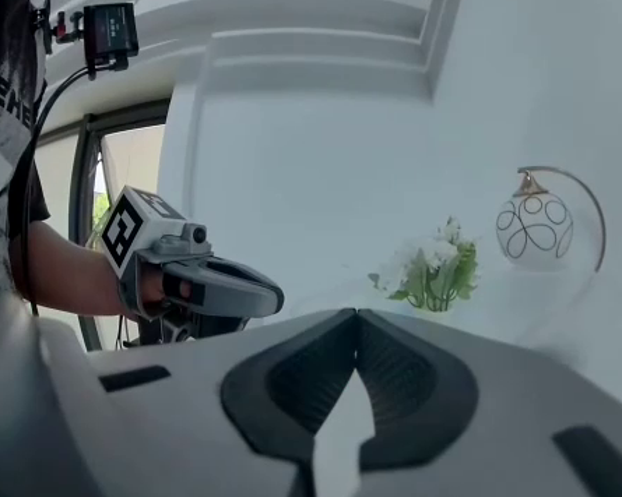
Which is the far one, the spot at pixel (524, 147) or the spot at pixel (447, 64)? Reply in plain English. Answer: The spot at pixel (447, 64) is the farther one.
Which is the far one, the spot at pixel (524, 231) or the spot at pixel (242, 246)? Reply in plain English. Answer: The spot at pixel (242, 246) is the farther one.
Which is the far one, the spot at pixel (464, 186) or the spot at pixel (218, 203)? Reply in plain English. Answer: The spot at pixel (218, 203) is the farther one.
